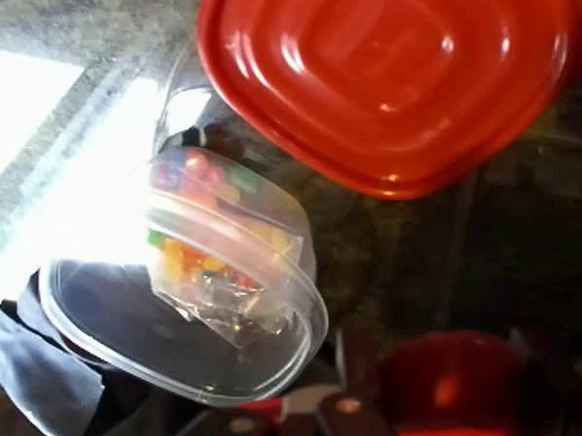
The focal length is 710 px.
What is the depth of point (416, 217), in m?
0.417
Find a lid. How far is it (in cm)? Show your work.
Position in the image: (383, 55)
Opposite edges: (209, 75), (564, 75)
Size in the image = 564 - 209 = 355 px
Actual size ≈ 16.9 cm
Depth = focal length * actual size / size in the image = 710 * 16.9 / 355 = 33.8 cm
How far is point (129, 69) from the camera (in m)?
0.394
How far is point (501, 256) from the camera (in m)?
0.421
